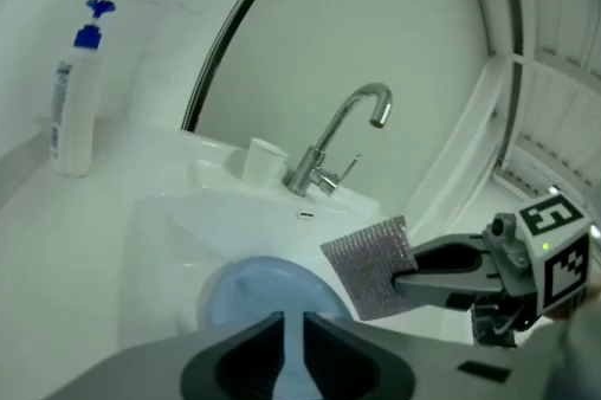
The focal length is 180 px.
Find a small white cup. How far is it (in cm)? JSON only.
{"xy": [266, 160], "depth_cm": 27.5}
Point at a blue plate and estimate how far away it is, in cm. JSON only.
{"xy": [253, 288], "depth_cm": 28.5}
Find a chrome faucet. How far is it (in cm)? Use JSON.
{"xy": [309, 172], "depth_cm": 37.0}
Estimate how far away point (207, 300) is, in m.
0.23
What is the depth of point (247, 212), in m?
0.29
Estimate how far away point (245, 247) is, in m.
0.32
